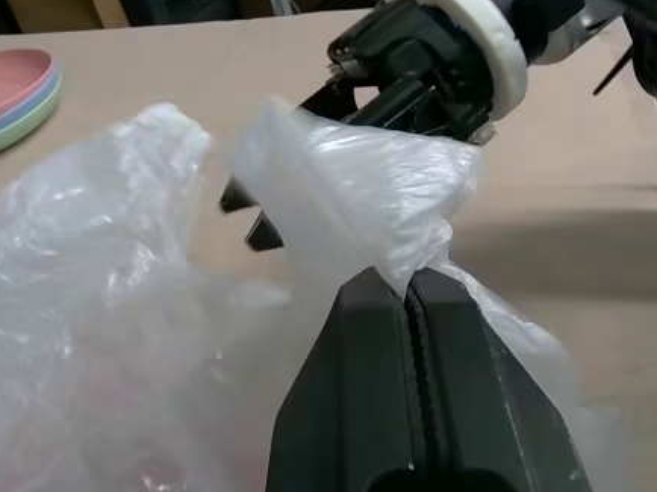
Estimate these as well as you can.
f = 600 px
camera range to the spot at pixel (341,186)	0.104 meters
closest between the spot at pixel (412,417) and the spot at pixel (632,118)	The spot at pixel (412,417)
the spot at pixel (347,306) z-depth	0.076 meters
